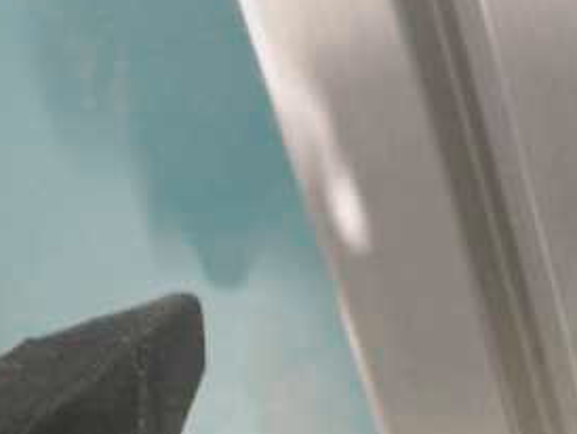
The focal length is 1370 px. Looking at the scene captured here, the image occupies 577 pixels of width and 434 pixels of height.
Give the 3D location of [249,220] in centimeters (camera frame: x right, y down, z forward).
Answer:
(-0.5, 0.0, 16.9)

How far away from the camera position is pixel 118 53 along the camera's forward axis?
0.540 ft

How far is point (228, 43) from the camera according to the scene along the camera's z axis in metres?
0.16

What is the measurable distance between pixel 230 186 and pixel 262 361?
0.079ft

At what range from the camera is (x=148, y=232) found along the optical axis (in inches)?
6.81

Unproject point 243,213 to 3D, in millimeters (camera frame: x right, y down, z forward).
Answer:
(-5, 0, 169)

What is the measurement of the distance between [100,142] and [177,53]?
0.62 inches

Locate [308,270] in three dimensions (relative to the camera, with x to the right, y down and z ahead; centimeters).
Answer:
(0.2, 0.7, 17.0)

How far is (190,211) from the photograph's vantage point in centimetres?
17.0

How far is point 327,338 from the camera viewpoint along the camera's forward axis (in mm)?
173

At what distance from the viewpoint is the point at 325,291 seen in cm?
17.1

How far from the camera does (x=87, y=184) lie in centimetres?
17.3

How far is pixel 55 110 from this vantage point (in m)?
0.17

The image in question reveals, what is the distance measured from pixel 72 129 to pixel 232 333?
0.106ft

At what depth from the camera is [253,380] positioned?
17.8 cm
